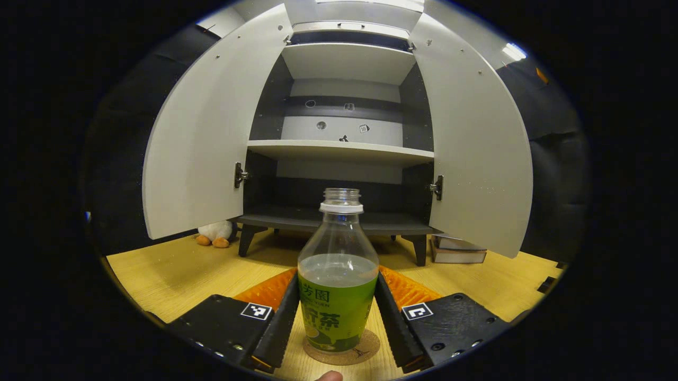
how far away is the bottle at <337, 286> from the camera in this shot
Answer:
Approximately 0.092 m.
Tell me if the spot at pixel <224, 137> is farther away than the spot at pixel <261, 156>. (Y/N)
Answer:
N.
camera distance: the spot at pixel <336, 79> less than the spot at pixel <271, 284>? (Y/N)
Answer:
N.
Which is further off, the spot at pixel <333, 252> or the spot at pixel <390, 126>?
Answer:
The spot at pixel <390, 126>.
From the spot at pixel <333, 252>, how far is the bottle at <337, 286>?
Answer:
Approximately 0.025 m.
